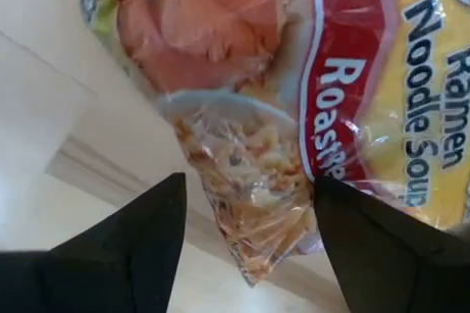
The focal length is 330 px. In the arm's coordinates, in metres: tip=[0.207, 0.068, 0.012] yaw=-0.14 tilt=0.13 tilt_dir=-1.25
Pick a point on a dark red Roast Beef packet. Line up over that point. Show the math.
Dark red Roast Beef packet: pixel (340, 99)
Going straight down, the gripper lands at: (254, 187)
Error right in the image: about 0.019 m
Error up in the image: about 0.035 m
Image right, in the arm's axes = (cos(yaw), sin(yaw)) = (cos(-0.14), sin(-0.14)) = (0.990, -0.140)
Image up, in the arm's axes = (-sin(yaw), cos(yaw)) = (0.140, 0.990)
Move = error right * image right + error up * image up = 0.019 * (0.990, -0.140) + 0.035 * (0.140, 0.990) = (0.024, 0.032) m
Target = tip + move = (0.207, 0.068) + (0.024, 0.032) = (0.231, 0.100) m
Distance to move = sqrt(0.024^2 + 0.032^2) = 0.040 m
Lined up already (within 0.02 m)? 0.040 >= 0.02, so no
